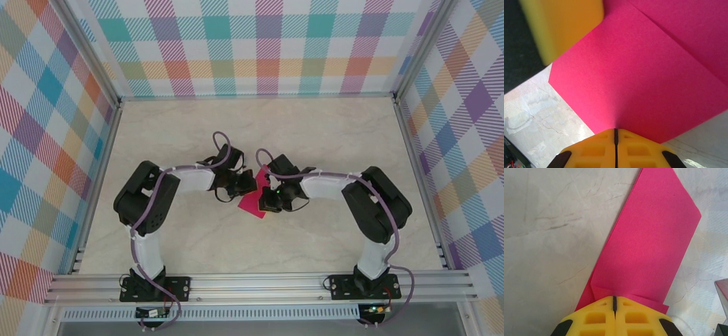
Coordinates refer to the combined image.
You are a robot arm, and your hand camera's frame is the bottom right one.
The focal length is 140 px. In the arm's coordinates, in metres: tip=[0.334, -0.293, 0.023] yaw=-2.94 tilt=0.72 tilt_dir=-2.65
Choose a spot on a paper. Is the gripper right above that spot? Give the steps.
Paper: at (651, 245)
Going straight down, the gripper lands at: (611, 302)
Gap right in the picture ≈ 0.037 m
Gap up in the picture ≈ 0.035 m
Picture right, in the arm's axes = (cos(yaw), sin(yaw)) = (cos(-2.94), sin(-2.94)) = (-0.980, -0.200)
Picture up, in the arm's axes = (-sin(yaw), cos(yaw)) = (0.200, -0.980)
Move = gap right × picture right + gap up × picture up = 0.037 × (-0.980, -0.200) + 0.035 × (0.200, -0.980) = (-0.029, -0.042) m
New position = tip + move = (0.334, -0.293) + (-0.029, -0.042) = (0.305, -0.335) m
Length of the move = √((-0.029)² + (-0.042)²) = 0.051 m
Lined up (within 0.02 m)? 0.051 ≥ 0.02, so no
